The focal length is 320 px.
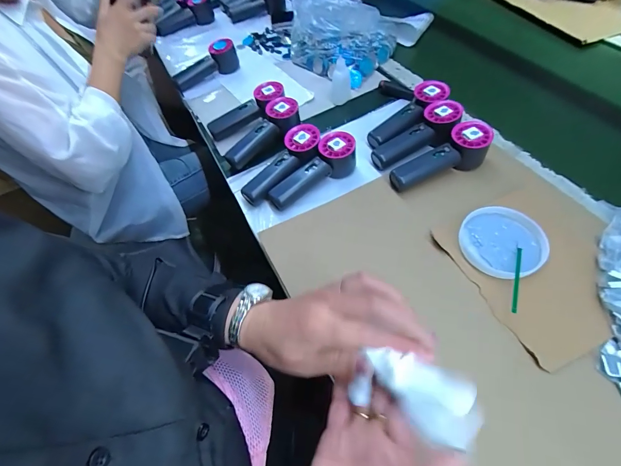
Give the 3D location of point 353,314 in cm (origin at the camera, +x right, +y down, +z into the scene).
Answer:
(3.5, 6.6, 26.2)

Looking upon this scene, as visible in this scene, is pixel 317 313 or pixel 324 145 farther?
pixel 324 145

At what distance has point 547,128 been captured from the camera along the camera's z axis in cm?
66.0

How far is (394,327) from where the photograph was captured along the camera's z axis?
252mm

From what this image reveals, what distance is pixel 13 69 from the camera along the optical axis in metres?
0.47

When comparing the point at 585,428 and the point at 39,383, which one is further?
the point at 585,428

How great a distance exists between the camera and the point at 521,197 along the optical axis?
0.47 metres

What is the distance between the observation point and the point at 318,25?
2.331ft

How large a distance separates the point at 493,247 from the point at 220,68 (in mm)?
695

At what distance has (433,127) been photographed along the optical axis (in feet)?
1.68

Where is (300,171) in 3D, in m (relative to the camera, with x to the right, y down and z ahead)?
(-0.015, -0.095, 0.501)

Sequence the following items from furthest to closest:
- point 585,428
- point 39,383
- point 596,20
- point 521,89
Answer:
point 596,20 > point 521,89 > point 585,428 > point 39,383

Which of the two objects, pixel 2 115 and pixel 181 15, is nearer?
pixel 2 115

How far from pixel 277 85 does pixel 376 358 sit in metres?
0.53

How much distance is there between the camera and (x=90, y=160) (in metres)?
0.56

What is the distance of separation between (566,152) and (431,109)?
331 millimetres

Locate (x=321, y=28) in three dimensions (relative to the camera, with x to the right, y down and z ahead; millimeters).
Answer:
(25, -449, 709)

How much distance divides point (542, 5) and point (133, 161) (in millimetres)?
1086

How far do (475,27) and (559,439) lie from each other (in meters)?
0.89

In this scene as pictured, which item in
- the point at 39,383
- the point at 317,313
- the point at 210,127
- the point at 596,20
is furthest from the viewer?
the point at 596,20

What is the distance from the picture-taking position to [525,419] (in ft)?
1.54

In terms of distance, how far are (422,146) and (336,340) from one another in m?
0.37

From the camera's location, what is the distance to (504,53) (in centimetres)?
71.6
